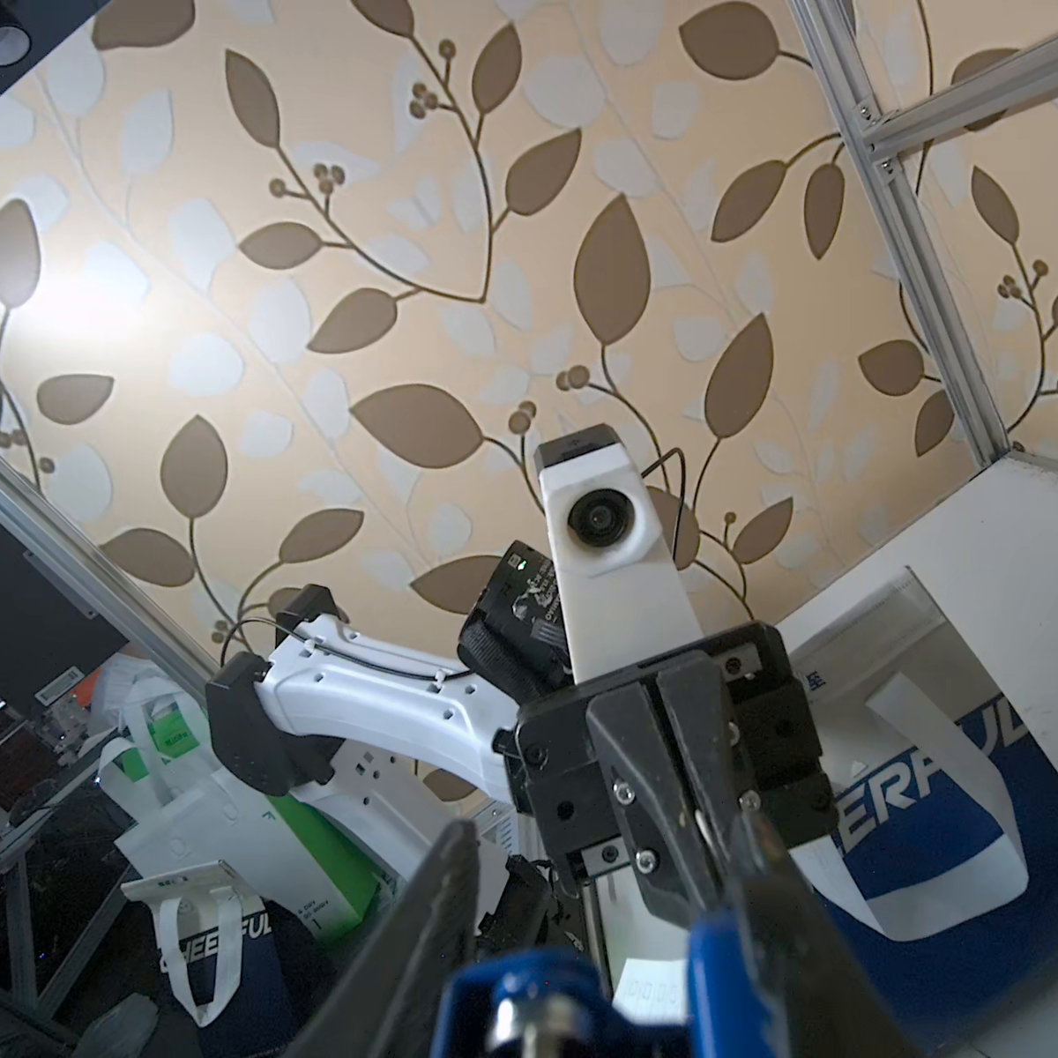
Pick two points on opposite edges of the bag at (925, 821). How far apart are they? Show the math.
Physical size ≈ 24.6 cm
Opposite edges: (806, 644), (1031, 977)
Apparent size = √((1031 - 806)² + (977 - 644)²) = 402 px
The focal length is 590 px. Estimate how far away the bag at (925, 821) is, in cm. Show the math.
Distance from the camera = focal length · physical size / apparent size = 590 · 24.6 / 402 = 36.1 cm
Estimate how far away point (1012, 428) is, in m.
0.78
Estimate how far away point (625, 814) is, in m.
0.18
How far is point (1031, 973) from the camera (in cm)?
36.5
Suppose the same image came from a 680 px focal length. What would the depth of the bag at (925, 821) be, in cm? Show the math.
Distance from the camera = focal length · physical size / apparent size = 680 · 24.6 / 402 = 41.6 cm
